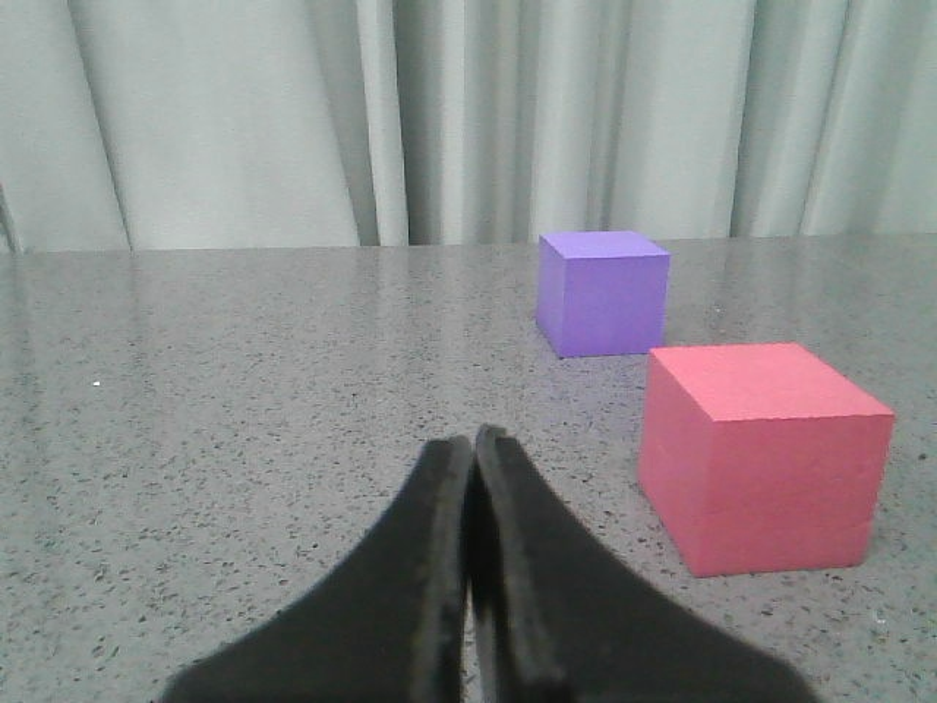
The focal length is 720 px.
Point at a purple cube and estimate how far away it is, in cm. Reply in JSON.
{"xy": [603, 279], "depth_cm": 40.4}
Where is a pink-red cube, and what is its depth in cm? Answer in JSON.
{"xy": [766, 445], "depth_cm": 23.2}
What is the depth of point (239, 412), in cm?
35.4
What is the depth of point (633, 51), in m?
0.648
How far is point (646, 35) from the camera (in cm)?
63.8
